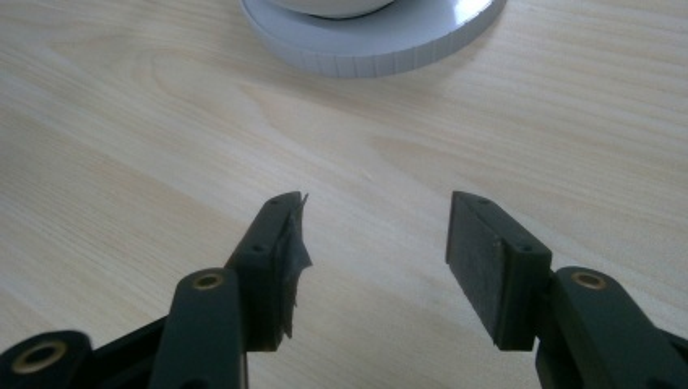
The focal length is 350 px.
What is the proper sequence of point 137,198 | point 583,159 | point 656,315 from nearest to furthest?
point 656,315 → point 583,159 → point 137,198

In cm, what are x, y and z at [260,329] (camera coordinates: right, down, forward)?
(-1.7, 2.8, 7.3)

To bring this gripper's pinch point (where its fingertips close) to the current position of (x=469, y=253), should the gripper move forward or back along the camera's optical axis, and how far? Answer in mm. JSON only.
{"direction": "back", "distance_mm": 22}

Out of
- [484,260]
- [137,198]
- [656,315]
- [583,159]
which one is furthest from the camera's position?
[137,198]

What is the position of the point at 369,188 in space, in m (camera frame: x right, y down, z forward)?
(0.012, -0.003, 0.163)

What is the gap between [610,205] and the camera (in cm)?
14.3

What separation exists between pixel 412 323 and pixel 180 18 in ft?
0.779

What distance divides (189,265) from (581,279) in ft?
0.496

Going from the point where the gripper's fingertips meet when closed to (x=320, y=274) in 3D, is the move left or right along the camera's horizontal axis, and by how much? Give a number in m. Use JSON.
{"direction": "left", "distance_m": 0.019}

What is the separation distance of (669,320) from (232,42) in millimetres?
248

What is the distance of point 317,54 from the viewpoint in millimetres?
185

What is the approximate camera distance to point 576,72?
17.2 cm

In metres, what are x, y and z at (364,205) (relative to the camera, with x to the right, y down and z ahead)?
(0.009, 0.005, 0.160)

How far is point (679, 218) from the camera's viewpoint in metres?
0.137

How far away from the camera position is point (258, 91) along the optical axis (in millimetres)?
198

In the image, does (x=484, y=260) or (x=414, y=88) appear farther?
(x=414, y=88)

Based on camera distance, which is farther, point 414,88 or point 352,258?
point 414,88

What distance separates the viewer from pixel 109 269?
0.167 m

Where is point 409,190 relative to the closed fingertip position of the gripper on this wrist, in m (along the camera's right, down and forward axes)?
(0.021, -0.008, 0.047)

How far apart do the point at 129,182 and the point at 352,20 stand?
0.147 m

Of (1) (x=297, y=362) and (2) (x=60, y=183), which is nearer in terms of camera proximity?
(1) (x=297, y=362)

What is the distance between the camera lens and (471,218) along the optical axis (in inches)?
3.49

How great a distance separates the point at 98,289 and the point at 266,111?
0.119 meters

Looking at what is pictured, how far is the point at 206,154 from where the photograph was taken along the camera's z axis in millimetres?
186

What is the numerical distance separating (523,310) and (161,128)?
19.8 centimetres

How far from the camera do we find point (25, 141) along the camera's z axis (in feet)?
0.693

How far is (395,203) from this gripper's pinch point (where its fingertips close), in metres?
0.048
